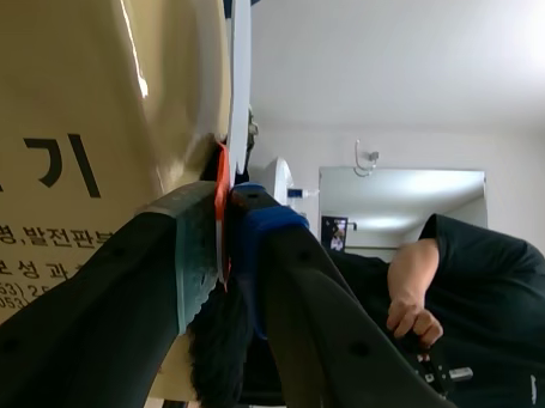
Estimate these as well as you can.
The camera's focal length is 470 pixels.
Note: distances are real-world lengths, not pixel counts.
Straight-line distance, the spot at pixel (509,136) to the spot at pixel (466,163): twenty-five centimetres.
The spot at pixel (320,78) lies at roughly two hundred centimetres from the camera.
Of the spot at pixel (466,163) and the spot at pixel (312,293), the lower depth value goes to the spot at pixel (312,293).
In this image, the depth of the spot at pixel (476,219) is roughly two hundred fifty-one centimetres.
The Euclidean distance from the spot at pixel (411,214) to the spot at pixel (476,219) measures thirty-five centimetres.
